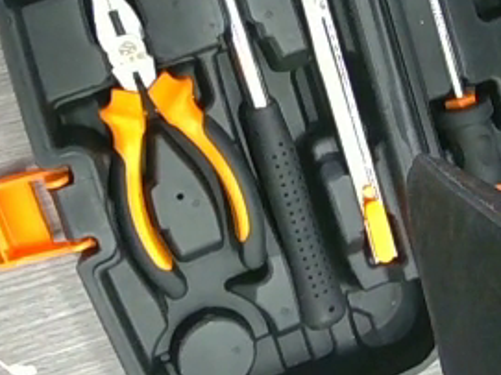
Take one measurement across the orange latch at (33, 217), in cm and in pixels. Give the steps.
True size ≈ 3.7 cm
Opposite edges: (24, 173), (42, 258)
Size in pixels = √((42 - 24)² + (258 - 173)²) = 87 px
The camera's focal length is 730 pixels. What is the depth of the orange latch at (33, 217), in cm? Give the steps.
Distance = focal length · true size / size in pixels = 730 · 3.7 / 87 = 31.0 cm
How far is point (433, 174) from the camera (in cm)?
13.3
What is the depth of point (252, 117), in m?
0.31
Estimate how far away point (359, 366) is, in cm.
33.0
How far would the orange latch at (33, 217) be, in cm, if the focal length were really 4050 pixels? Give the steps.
Distance = focal length · true size / size in pixels = 4050 · 3.7 / 87 = 172.2 cm
